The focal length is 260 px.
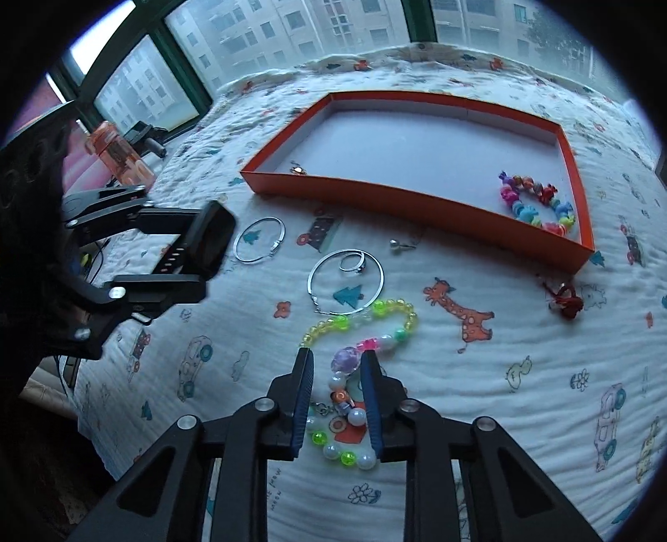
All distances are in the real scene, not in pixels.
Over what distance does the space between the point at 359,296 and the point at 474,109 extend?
25.9cm

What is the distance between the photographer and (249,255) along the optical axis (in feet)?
0.672

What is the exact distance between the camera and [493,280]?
0.451 ft

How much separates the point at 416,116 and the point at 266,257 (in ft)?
0.792

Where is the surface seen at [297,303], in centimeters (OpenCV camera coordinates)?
(-2.5, 1.0, 16.8)

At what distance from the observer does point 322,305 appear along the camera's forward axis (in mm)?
162

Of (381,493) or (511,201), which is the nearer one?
(381,493)

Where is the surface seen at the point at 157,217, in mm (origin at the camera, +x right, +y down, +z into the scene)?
(-116, -47, 134)

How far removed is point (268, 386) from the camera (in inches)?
5.72

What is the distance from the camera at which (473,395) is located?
0.111m

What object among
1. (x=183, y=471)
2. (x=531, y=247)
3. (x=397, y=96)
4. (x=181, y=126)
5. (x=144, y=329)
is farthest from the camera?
(x=181, y=126)

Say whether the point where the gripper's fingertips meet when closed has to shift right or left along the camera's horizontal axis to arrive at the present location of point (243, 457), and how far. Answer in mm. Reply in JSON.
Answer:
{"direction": "left", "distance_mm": 25}

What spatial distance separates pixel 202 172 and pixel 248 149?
0.084 metres

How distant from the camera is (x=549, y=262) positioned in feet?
0.412

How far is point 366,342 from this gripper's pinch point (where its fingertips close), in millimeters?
19

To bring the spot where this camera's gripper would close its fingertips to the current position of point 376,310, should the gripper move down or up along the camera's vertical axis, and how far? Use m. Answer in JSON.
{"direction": "up", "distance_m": 0.023}

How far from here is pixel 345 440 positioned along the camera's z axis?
119mm

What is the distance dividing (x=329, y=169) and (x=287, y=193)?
0.048 m

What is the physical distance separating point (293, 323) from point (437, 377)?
0.094 metres

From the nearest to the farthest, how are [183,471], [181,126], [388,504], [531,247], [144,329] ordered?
[183,471], [388,504], [531,247], [144,329], [181,126]

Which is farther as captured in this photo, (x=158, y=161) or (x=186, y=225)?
(x=158, y=161)

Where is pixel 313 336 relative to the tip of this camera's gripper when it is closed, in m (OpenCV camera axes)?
(-0.014, -0.008, 0.024)

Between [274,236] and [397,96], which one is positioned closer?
[274,236]

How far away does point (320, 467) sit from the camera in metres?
0.113

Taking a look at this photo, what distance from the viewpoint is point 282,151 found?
0.858ft

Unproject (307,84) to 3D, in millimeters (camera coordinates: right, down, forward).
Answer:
(-55, -403, 388)

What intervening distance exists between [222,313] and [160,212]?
8.9 centimetres
